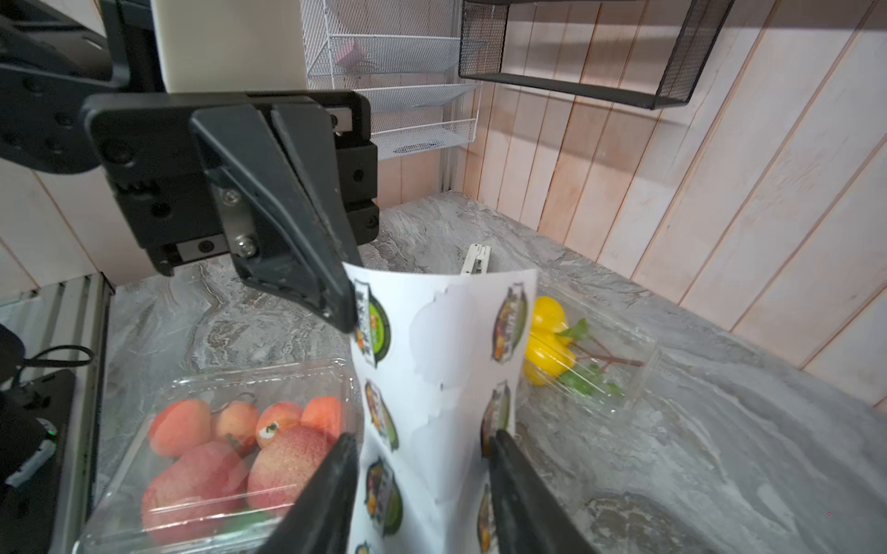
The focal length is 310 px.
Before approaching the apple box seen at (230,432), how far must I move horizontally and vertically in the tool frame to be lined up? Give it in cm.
Left by 16.8 cm; down by 14.3 cm.
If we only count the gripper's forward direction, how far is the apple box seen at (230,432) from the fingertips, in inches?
4.5 in.
